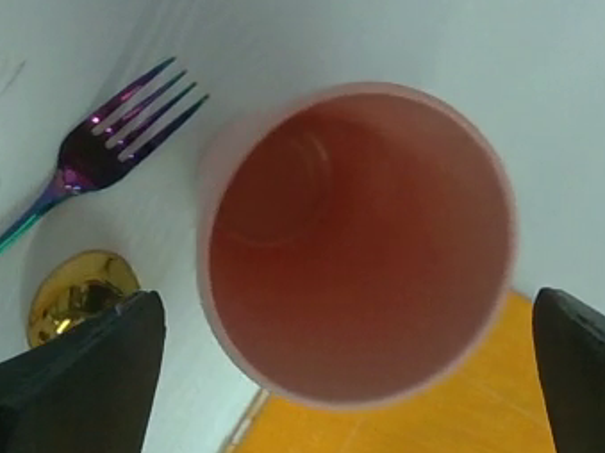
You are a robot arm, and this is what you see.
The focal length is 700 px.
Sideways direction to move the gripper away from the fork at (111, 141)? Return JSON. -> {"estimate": "right"}
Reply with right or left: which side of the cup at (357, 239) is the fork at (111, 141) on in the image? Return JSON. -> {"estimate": "left"}
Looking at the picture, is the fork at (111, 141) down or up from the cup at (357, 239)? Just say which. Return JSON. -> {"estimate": "up"}
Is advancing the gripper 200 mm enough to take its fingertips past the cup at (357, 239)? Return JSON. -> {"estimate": true}
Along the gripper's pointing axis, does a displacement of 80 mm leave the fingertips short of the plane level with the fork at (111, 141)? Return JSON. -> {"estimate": true}
